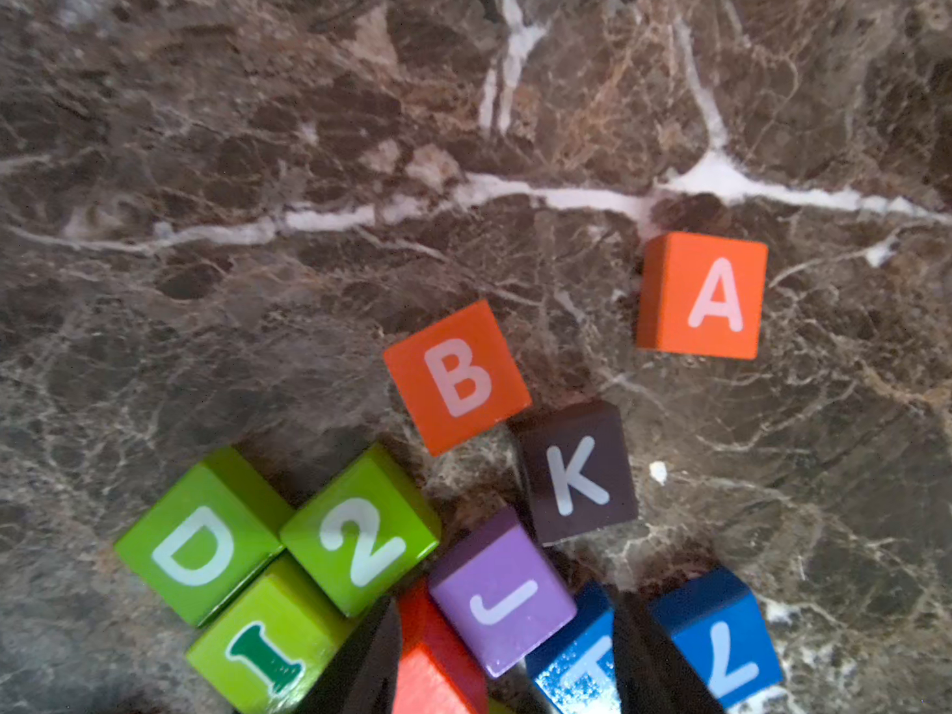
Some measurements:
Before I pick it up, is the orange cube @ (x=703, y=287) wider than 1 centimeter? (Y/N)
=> Y
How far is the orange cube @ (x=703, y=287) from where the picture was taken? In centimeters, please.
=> About 11.8 centimeters from the camera.
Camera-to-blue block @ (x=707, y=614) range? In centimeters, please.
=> The depth is 12.4 centimeters.
